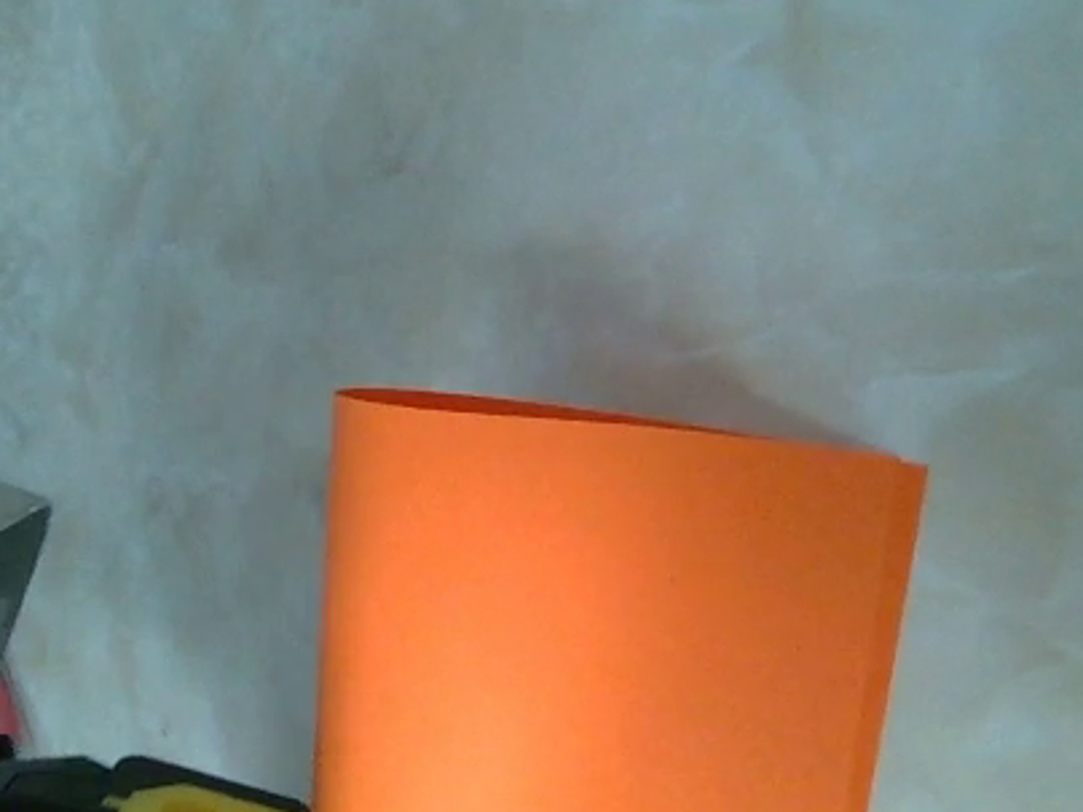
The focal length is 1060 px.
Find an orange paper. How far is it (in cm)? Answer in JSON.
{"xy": [612, 631], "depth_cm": 14.7}
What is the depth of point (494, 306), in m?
0.20
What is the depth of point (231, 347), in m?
0.28
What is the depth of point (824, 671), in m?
0.14
